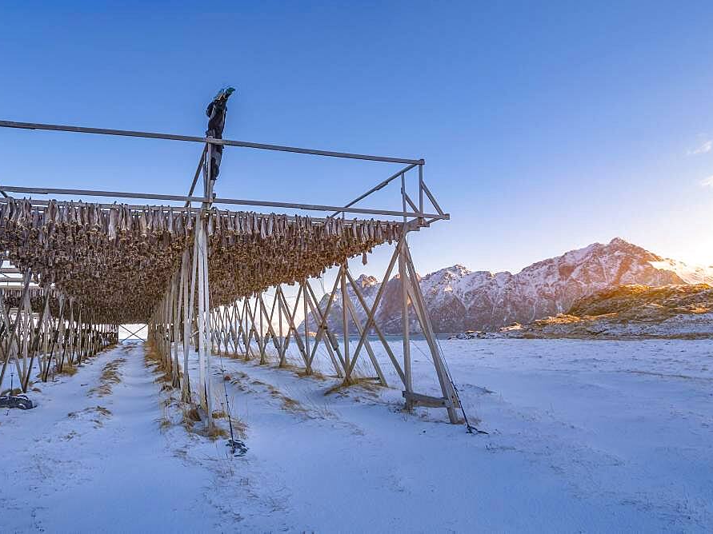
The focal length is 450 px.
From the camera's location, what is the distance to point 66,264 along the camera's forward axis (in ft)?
33.5

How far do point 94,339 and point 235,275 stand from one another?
79.7ft

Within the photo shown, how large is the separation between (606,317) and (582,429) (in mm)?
26995

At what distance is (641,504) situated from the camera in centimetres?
387

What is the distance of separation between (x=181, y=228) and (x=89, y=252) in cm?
326

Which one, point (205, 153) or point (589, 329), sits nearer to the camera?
point (205, 153)

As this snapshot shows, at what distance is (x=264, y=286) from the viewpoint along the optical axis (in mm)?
16473

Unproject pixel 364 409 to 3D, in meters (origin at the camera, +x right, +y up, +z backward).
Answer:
(0.15, -2.62, -8.23)

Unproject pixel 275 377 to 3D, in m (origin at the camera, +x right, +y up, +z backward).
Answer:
(-2.59, -3.55, -14.33)

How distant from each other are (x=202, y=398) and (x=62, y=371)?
13.2 metres

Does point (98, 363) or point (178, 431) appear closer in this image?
point (178, 431)

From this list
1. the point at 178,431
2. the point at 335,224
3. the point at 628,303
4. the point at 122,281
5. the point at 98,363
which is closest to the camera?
the point at 178,431

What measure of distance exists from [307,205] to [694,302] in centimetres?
3000

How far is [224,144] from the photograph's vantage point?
248 inches

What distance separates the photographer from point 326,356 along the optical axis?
24940mm

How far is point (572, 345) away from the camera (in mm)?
19828

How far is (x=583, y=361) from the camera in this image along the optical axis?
14.0 m

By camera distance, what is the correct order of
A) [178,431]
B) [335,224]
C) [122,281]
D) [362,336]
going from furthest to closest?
[122,281] > [362,336] > [335,224] > [178,431]

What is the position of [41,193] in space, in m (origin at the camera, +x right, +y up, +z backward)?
(-4.19, 0.97, -5.91)

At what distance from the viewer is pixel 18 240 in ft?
24.9

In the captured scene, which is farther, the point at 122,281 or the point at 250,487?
the point at 122,281

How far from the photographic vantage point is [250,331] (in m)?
22.3

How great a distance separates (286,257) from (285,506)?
713 centimetres
